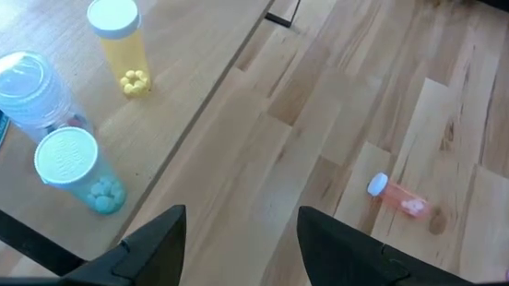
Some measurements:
> What is the current distance between the fingertips and the yellow bottle at (117, 19), in cm?
Roughly 12.5 cm.
> State whether the small bottle at (397, 197) appears left or right of the gripper.
Right.
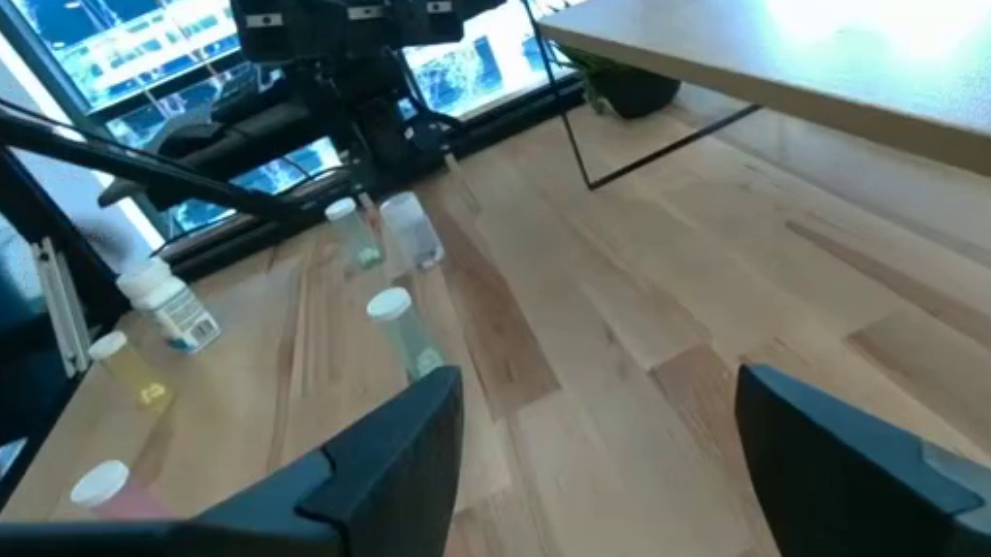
> What is the current distance between the fingertips and the white cap at (103, 482), in cm?
Roughly 34.0 cm.
